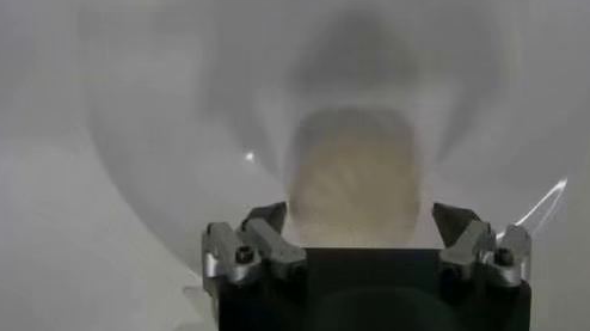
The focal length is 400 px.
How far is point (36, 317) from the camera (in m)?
0.247
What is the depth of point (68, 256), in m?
0.246
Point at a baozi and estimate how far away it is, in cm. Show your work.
Position in the image: (354, 178)
Endpoints: (288, 176), (418, 176)
Size in pixels = 418 − 288 = 130 px
Actual size ≈ 8.5 cm
Depth = focal length × actual size / size in pixels = 400 × 8.5 / 130 = 26.2 cm
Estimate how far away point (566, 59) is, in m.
0.263
